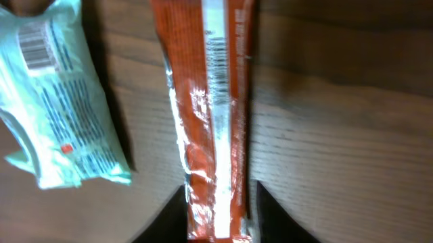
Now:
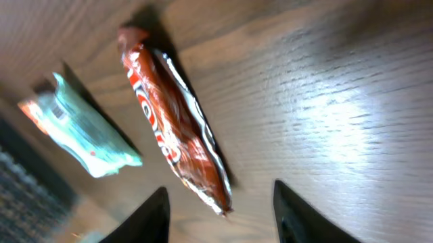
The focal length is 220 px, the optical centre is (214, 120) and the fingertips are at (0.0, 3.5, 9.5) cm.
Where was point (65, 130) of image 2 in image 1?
[31, 89]
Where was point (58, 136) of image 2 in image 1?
[7, 94]
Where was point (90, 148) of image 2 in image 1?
[67, 137]
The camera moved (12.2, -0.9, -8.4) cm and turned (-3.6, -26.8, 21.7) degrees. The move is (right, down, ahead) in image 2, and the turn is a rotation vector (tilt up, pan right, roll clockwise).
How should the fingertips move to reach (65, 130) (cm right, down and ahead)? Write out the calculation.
Same point in image 1: (31, 89)
Lens distortion: small
With the camera's turn undone = (31, 89) rotated by (3.6, 26.8, -21.7) degrees = (160, 121)
Parallax in x = 160 − 65 = 95 px
Pixels from centre = 160 − 214 = -54 px
Depth = (focal length × move right − pixels from centre × move ahead) ÷ parallax = (220 × 12.2 − (-54) × (-8.4)) ÷ 95 = (2684 − 453.6) ÷ 95 = 2230.4 ÷ 95 = 23.5 cm
Right of the camera = (x − centre x) × depth ÷ focal length = (65 − 214) × 23.5 ÷ 220 = -15.9 cm
Down from the camera = (y − centre y) × depth ÷ focal length = (130 − 120) × 23.5 ÷ 220 = 1.1 cm
Offset = (right, down, depth) − fingertips = (-15.9, 1.1, 23.5) − (0.0, 3.5, 9.5) = (-15.9, -2.4, 14.0) cm
Between the fingers? no
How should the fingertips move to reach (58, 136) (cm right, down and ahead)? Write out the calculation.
Same point in image 1: (7, 94)
Lens distortion: small
With the camera's turn undone = (7, 94) rotated by (3.6, 26.8, -21.7) degrees = (149, 131)
Parallax in x = 149 − 58 = 91 px
Pixels from centre = 149 − 214 = -65 px
Depth = (focal length × move right − pixels from centre × move ahead) ÷ parallax = (220 × 12.2 − (-65) × (-8.4)) ÷ 91 = (2684 − 546) ÷ 91 = 2138 ÷ 91 = 23.5 cm
Right of the camera ≈ -16.9 cm
Down from the camera ≈ 1.7 cm
Offset = (right, down, depth) − fingertips = (-16.9, 1.7, 23.5) − (0.0, 3.5, 9.5) = (-16.9, -1.8, 14.0) cm
Between the fingers? no
